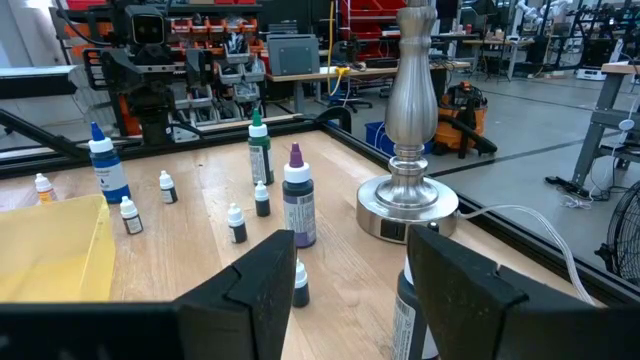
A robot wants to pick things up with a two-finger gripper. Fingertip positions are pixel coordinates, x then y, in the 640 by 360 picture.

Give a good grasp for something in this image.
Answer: [[220, 233], [254, 227]]

